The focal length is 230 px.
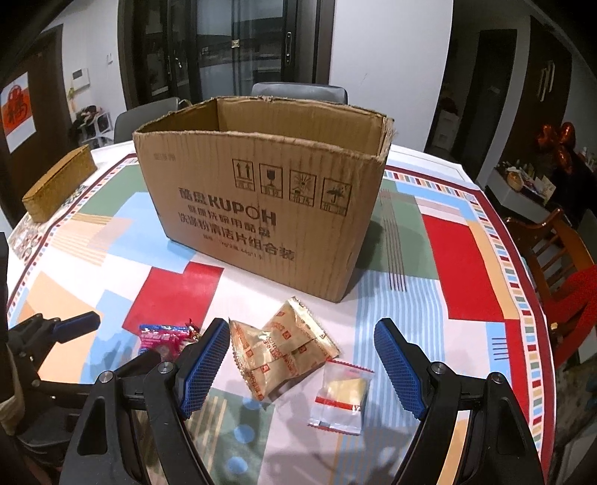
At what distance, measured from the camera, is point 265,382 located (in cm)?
15.0

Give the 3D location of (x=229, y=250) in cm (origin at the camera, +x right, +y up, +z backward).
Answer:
(-7.3, 0.7, -22.5)

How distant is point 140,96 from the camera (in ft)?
3.851

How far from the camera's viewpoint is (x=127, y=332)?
0.185 meters

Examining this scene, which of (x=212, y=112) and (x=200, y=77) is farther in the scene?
(x=200, y=77)

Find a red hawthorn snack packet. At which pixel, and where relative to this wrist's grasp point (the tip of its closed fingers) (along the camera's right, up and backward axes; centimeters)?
[160, 337], offset (-12.9, -3.7, -4.1)

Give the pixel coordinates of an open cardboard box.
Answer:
[268, 208]

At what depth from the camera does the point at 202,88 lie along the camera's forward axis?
3.815 feet

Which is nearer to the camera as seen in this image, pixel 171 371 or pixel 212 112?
pixel 171 371

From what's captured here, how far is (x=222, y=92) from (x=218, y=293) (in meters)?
1.538

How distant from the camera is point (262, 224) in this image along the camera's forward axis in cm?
17.6

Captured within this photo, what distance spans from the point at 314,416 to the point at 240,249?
0.164m

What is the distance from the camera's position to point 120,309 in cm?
20.1

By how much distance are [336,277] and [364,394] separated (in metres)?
0.103

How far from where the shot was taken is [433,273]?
0.255m

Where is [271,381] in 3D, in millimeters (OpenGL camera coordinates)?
(-23, -91, -150)

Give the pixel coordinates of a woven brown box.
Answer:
(59, 183)

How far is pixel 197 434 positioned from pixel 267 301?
0.147 meters

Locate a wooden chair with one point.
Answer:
(569,243)

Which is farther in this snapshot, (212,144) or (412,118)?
(412,118)

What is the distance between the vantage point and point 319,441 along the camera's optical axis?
140mm
